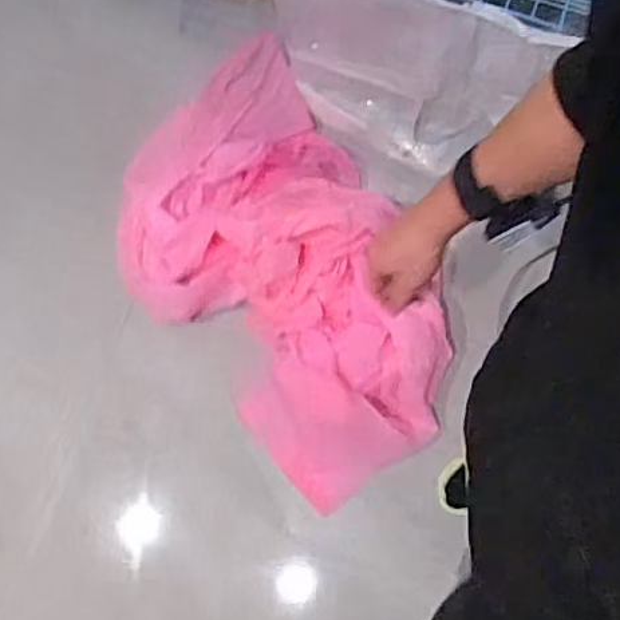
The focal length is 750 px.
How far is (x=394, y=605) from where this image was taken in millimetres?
1294

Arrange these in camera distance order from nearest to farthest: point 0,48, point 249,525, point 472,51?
1. point 472,51
2. point 249,525
3. point 0,48

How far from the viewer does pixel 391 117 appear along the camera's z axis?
1.377 m

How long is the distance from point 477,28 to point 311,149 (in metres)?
0.452

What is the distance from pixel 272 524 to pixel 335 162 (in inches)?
27.04

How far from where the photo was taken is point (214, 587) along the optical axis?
1351mm

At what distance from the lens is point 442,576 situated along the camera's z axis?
4.286 ft

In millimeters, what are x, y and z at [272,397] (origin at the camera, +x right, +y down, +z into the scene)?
(-61, 147, 1284)

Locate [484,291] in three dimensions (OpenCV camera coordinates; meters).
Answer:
(0.330, -0.036, 1.395)

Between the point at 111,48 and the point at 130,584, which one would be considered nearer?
the point at 130,584

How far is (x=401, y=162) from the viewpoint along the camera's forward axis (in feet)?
4.779

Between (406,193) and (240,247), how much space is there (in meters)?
0.398

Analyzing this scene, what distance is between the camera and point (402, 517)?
4.300 feet

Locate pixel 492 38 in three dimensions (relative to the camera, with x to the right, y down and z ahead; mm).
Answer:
(264, -395, 1066)

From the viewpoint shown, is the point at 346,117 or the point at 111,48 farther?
the point at 111,48

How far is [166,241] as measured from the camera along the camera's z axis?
52.54 inches

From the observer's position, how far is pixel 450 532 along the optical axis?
4.314 ft

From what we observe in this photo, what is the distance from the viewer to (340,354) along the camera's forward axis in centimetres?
132.4

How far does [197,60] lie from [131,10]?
0.183 metres

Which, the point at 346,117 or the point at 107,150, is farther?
the point at 107,150

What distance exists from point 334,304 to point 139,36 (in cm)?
91.0

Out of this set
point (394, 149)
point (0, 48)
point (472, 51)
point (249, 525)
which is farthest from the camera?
point (0, 48)

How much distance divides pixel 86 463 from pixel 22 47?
951mm
